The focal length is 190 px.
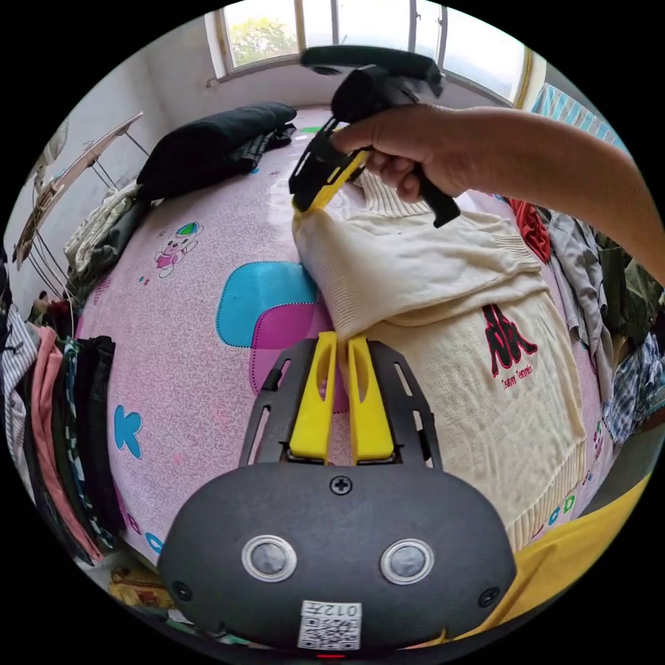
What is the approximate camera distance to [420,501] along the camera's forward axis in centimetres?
4.1

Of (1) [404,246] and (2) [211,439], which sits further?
(1) [404,246]

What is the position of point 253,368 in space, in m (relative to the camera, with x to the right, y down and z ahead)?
(-0.110, 0.041, 0.248)

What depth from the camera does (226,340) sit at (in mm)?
260

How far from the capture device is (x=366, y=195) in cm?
34.3

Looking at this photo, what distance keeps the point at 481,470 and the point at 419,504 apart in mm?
260

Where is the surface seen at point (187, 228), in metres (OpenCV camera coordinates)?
(-0.365, -0.271, 0.350)

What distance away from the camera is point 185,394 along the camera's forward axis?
0.233m

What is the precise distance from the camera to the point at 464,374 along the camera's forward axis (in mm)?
221

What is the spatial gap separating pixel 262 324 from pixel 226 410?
13.0 cm

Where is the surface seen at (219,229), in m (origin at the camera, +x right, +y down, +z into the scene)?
(-0.252, -0.235, 0.339)

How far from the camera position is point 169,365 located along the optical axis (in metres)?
0.246

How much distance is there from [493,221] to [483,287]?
0.269 m

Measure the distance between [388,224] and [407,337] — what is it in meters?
0.223

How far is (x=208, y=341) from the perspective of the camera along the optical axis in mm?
260

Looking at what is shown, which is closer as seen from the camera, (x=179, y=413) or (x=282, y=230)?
(x=179, y=413)

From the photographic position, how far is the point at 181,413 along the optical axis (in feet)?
0.731

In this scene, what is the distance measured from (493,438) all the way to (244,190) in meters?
0.723

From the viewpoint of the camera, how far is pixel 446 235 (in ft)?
0.976

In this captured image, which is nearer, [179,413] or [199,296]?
[179,413]

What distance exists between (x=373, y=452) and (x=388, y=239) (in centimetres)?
32.2
